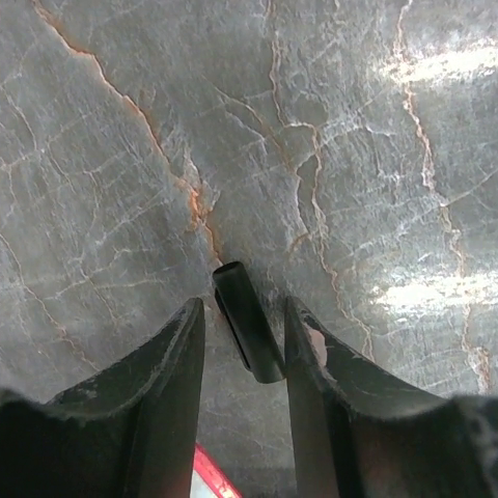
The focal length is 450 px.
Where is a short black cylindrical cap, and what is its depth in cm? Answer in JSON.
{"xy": [246, 330], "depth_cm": 14.8}
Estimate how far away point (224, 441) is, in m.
0.173
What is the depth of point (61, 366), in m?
0.173
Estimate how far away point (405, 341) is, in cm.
15.1
